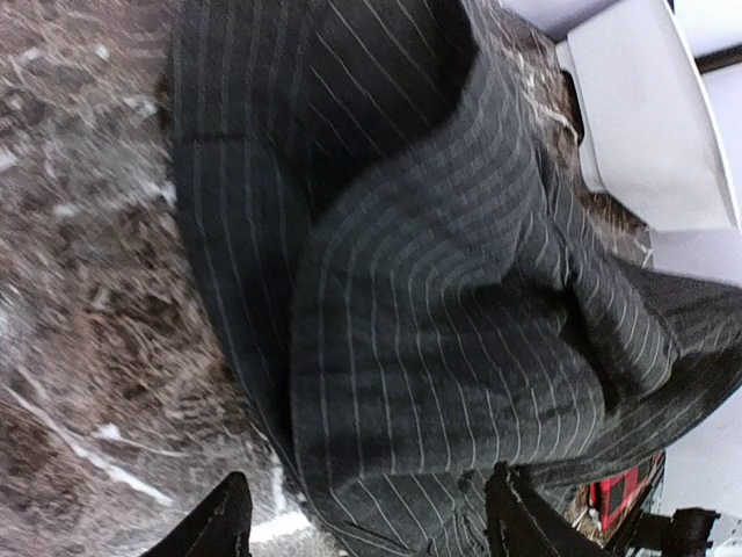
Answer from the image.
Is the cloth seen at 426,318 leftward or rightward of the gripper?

Relative to the gripper, the cloth seen at 426,318 is on the right.

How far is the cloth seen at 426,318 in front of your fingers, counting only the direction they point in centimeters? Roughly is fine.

The gripper's remaining advance to be level with the cloth seen at 426,318 is 10 cm.

